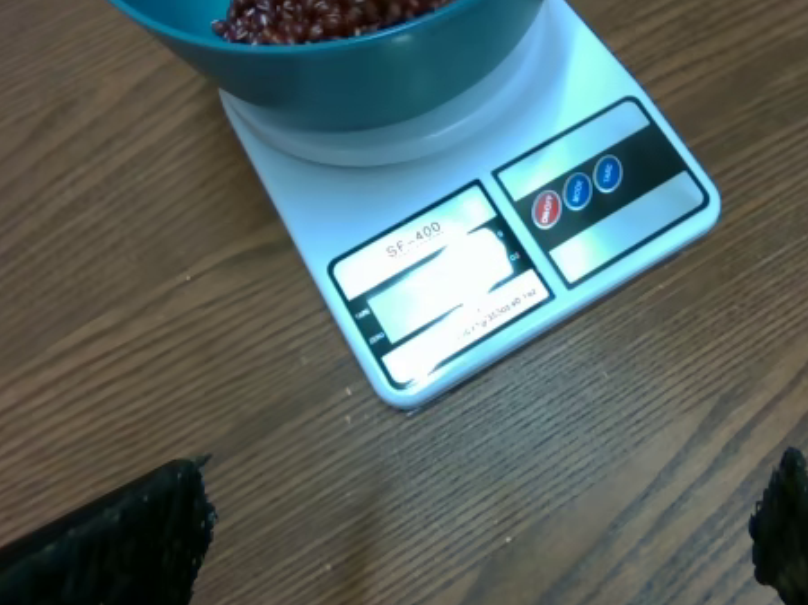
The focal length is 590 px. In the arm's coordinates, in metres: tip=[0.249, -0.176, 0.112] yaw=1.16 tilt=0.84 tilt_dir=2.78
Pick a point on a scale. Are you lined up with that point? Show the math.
Scale: pixel (478, 214)
Where the gripper would land if lowered vertically: (509, 510)
Error right in the picture ≈ -0.010 m
Error up in the picture ≈ 0.107 m
Picture right, in the arm's axes = (cos(yaw), sin(yaw)) = (cos(1.16), sin(1.16)) = (0.399, 0.917)
Picture up, in the arm's axes = (-sin(yaw), cos(yaw)) = (-0.917, 0.399)
Move = error right × picture right + error up × picture up = -0.010 × (0.399, 0.917) + 0.107 × (-0.917, 0.399) = (-0.102, 0.034) m
Target = tip + move = (0.249, -0.176) + (-0.102, 0.034) = (0.147, -0.142) m
Length of the move = √((-0.102)² + 0.034²) = 0.108 m
Lined up (within 0.02 m)? 0.108 ≥ 0.02, so no
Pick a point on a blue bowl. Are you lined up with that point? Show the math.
Blue bowl: pixel (354, 83)
Where the gripper would land if lowered vertically: (509, 510)
Error right in the picture ≈ -0.043 m
Error up in the picture ≈ 0.116 m
Picture right, in the arm's axes = (cos(yaw), sin(yaw)) = (cos(1.16), sin(1.16)) = (0.399, 0.917)
Picture up, in the arm's axes = (-sin(yaw), cos(yaw)) = (-0.917, 0.399)
Move = error right × picture right + error up × picture up = -0.043 × (0.399, 0.917) + 0.116 × (-0.917, 0.399) = (-0.124, 0.007) m
Target = tip + move = (0.249, -0.176) + (-0.124, 0.007) = (0.125, -0.169) m
Length of the move = √((-0.124)² + 0.007²) = 0.124 m
Lined up (within 0.02 m)? 0.124 ≥ 0.02, so no
